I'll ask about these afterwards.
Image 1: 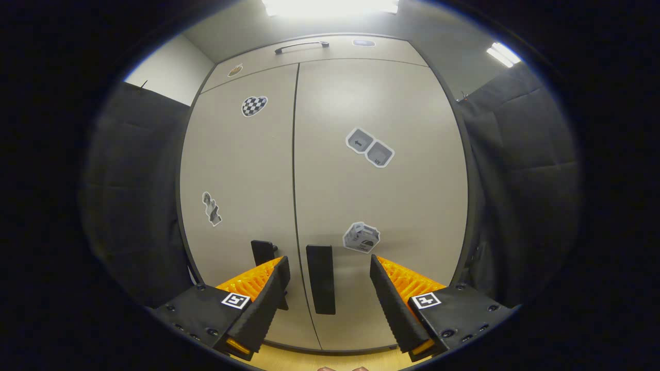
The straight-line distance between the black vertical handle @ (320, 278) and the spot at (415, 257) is 13 cm.
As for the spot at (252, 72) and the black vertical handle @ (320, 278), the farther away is the spot at (252, 72).
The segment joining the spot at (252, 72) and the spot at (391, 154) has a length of 32 cm.
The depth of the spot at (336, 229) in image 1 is 20 cm.
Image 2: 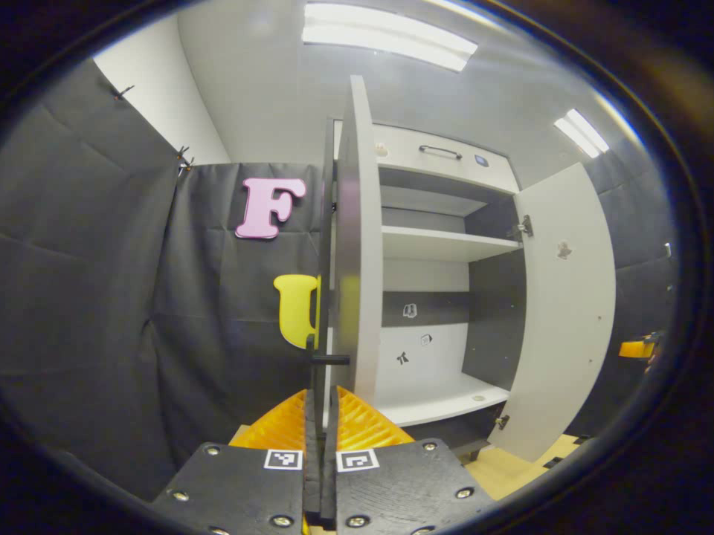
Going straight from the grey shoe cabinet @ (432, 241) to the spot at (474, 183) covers 9 cm.
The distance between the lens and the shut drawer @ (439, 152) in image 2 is 22 cm.
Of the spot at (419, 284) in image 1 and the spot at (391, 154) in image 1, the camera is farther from the spot at (391, 154) in image 1.
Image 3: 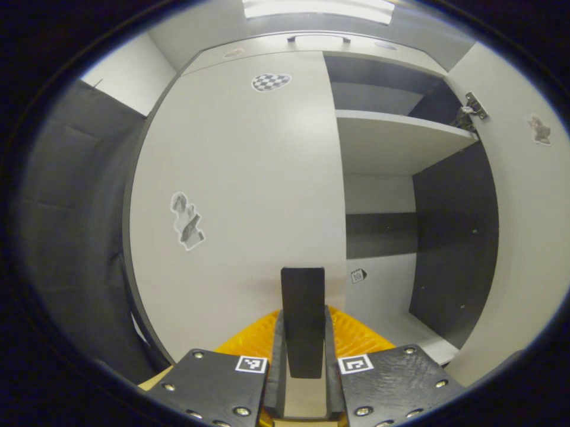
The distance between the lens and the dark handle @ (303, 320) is 12 cm.
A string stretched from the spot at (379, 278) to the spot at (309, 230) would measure 38 cm.
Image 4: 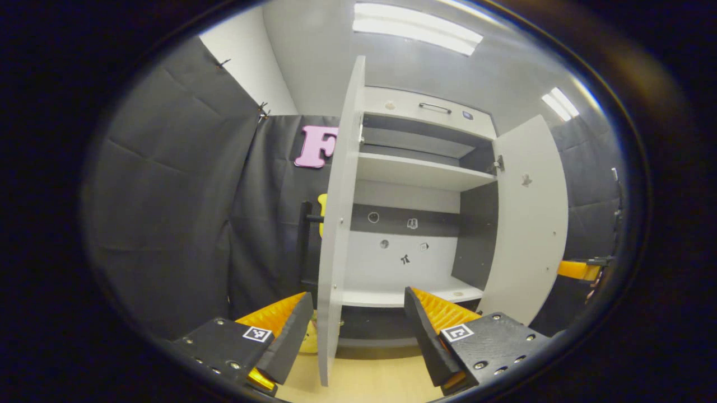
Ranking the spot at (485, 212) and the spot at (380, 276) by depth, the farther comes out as the spot at (380, 276).
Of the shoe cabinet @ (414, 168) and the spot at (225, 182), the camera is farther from the spot at (225, 182).
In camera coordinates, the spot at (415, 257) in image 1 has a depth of 19 cm.
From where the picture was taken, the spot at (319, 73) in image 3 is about 18 cm away.
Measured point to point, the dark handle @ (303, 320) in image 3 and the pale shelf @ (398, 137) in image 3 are 29 cm apart.
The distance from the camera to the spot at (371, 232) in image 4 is 32 cm.
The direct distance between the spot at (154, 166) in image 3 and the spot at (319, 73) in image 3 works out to 25 cm.
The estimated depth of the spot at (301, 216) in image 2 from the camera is 40 cm.
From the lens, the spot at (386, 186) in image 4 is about 33 cm away.
